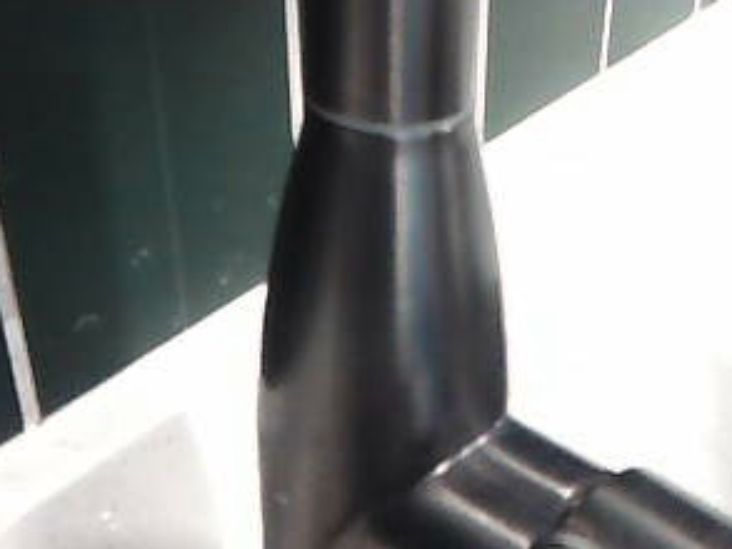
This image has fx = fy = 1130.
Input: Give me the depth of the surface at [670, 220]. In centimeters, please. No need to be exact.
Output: 42
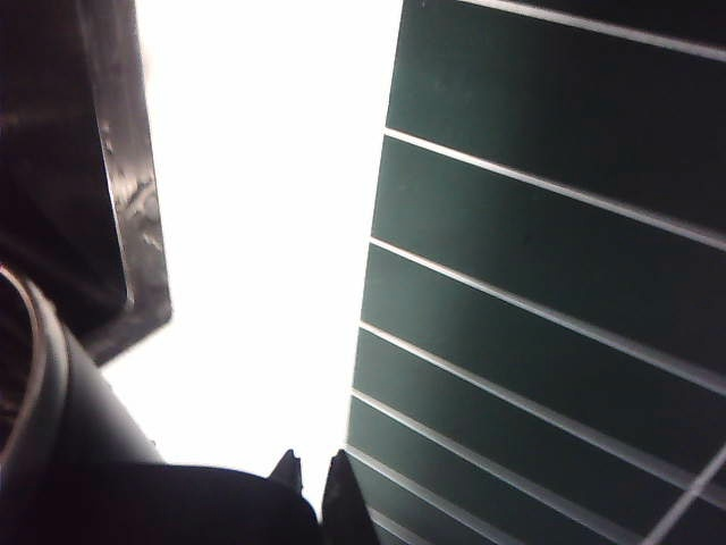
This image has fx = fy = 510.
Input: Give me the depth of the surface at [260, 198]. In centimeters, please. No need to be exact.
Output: 31
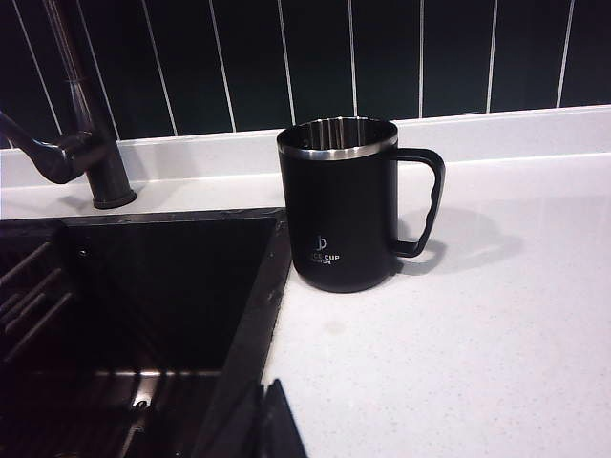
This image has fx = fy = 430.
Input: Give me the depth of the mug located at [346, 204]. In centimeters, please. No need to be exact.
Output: 28
